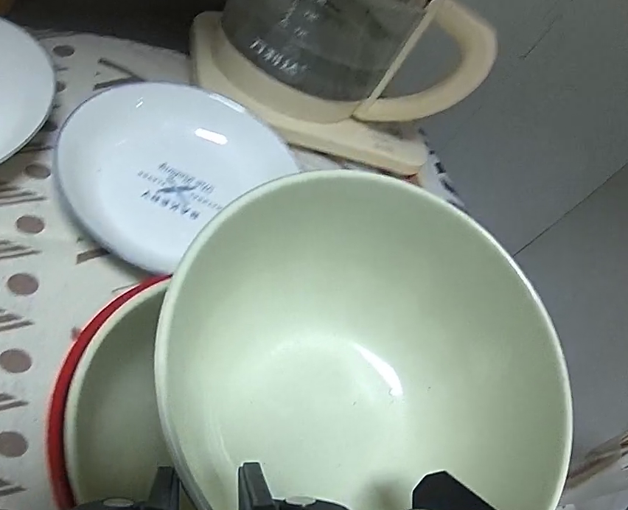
Input: How much further from the lens than the spot at x=118, y=314 is the spot at x=83, y=127? No need to be exact.
Output: 13 cm
Input: Please give distance of the kettle at x=350, y=4 from the red-rimmed plate at x=63, y=387. No need to be exact.
Output: 31 cm
Input: Depth check: which is nearer the camera, the kettle at x=350, y=4 or the spot at x=552, y=379?
Output: the spot at x=552, y=379
Input: Quick one: depth of the red-rimmed plate at x=63, y=387? No need to be exact.
Output: 18 cm
Input: From where this photo was taken, how far away is the spot at x=455, y=295? No need to be exact.
Output: 21 cm
Input: Of the spot at x=429, y=341 and the spot at x=505, y=502, which is a longer way from the camera?
Output: the spot at x=429, y=341
Input: From this vantage point, how far off is the spot at x=355, y=109? No need to be exact.
Output: 46 cm
